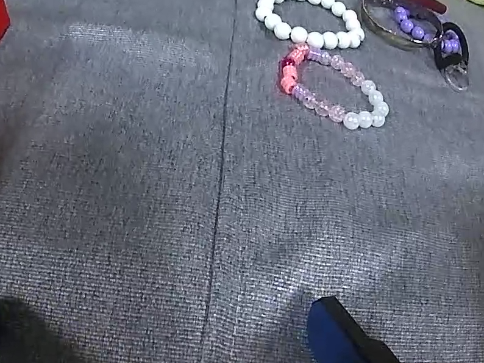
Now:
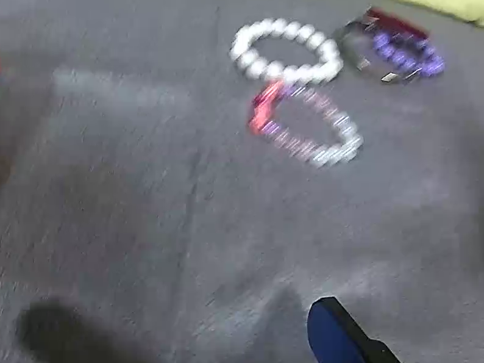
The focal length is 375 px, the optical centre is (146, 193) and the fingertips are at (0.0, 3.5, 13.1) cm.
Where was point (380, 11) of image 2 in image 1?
out of view
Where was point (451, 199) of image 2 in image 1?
[476, 173]
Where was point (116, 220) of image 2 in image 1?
[141, 181]
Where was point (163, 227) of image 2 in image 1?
[192, 189]
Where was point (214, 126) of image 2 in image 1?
[241, 87]
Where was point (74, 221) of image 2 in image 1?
[96, 181]
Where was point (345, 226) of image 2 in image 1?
[378, 192]
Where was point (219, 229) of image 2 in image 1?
[251, 192]
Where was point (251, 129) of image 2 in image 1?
[279, 90]
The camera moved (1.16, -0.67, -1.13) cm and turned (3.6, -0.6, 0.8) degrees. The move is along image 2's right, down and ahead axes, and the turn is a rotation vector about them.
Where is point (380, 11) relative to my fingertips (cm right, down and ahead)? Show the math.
In image 1: out of view, so can't triangulate
Estimated depth: about 21.2 cm
Right of the camera: about 17.1 cm
Down from the camera: about -13.3 cm
From the fingertips = (right, down, depth) - fingertips = (17.1, -13.3, 21.2) - (0.0, 3.5, 13.1) = (17.1, -16.8, 8.1) cm
Would closing now pinch that exact spot? no
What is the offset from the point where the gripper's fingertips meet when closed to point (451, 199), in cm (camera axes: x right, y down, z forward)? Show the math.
In image 1: (476, 173)
Lens distortion: too large to triangulate
Estimated depth: about 14.5 cm
Right of the camera: about 15.6 cm
Down from the camera: about 0.3 cm
From the fingertips = (right, down, depth) - fingertips = (15.6, 0.3, 14.5) - (0.0, 3.5, 13.1) = (15.6, -3.2, 1.4) cm
Would closing now pinch that exact spot? no
